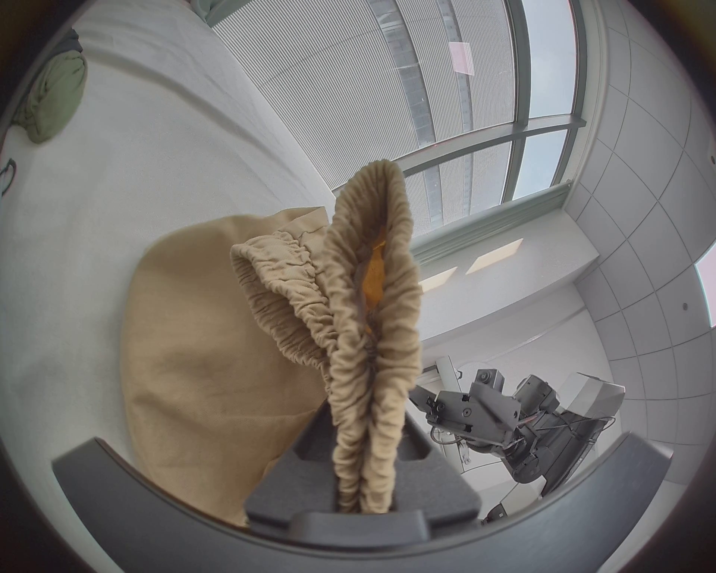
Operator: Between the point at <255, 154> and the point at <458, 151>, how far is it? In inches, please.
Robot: approximately 52.2 inches
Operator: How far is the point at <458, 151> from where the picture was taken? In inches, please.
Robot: approximately 42.5 inches
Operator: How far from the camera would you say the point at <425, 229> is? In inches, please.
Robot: approximately 70.6 inches
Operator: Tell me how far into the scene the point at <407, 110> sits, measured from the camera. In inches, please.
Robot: approximately 36.2 inches
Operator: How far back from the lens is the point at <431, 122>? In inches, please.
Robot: approximately 39.5 inches
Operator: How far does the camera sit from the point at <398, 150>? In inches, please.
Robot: approximately 46.0 inches
